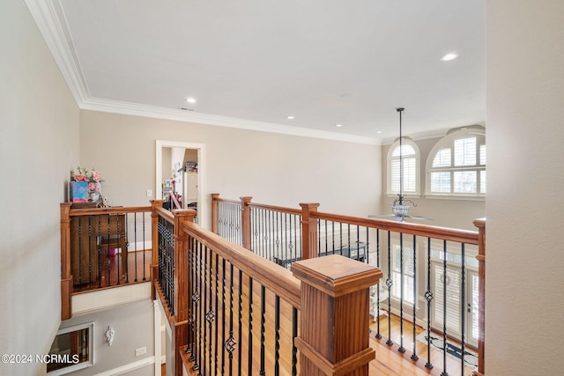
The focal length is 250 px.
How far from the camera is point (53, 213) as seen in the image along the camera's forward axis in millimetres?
2605

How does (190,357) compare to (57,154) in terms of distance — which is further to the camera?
(57,154)

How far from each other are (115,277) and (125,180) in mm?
1674

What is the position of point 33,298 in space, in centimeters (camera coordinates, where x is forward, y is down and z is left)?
(202, 89, 200)

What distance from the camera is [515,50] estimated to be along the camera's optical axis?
3.25 ft

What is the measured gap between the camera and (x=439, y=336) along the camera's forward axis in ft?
19.7

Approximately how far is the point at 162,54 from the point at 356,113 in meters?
3.66

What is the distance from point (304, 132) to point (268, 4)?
4422 millimetres

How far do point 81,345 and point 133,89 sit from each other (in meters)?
4.10

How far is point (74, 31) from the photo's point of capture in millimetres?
2357

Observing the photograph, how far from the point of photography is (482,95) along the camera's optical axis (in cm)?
413

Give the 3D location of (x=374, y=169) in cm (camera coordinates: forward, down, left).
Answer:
(808, -60, -300)

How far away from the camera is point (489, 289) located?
3.69 feet

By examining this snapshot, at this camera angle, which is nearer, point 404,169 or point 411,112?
point 411,112

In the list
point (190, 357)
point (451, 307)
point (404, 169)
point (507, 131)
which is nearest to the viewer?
point (507, 131)

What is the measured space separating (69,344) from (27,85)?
170 inches

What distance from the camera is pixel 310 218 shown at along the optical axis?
293cm

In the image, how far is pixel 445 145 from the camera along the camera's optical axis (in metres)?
6.62

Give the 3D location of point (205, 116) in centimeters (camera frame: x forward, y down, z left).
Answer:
(499, -142, 152)

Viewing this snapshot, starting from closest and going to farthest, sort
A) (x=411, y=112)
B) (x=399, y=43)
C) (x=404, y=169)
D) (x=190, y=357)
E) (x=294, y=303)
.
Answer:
(x=294, y=303) → (x=190, y=357) → (x=399, y=43) → (x=411, y=112) → (x=404, y=169)

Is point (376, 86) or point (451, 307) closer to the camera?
point (376, 86)

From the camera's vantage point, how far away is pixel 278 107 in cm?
464

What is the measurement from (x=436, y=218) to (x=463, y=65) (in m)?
4.75
